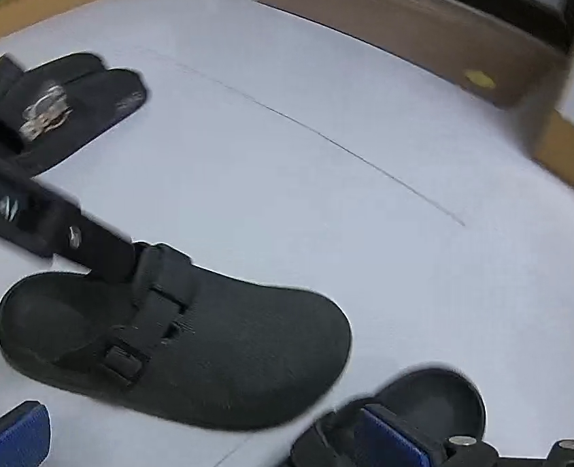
Weighing the point at 530,82 against the point at 72,151 for camera distance, the nearer is the point at 72,151.
Measured from the camera, the point at 144,116 is 65.8 cm away.
The camera sees the point at 361,60 at a depth of 83.0 cm.
The actual distance between the point at 251,54 and the point at 361,60 is close to 18.7 cm.
The actual distance between the point at 268,182 and the point at 72,151 is close to 24.8 cm.
The estimated depth of the point at 268,182 from the camera is 57.8 cm.
The distance between the lens and the point at 468,283 is 50.3 cm.
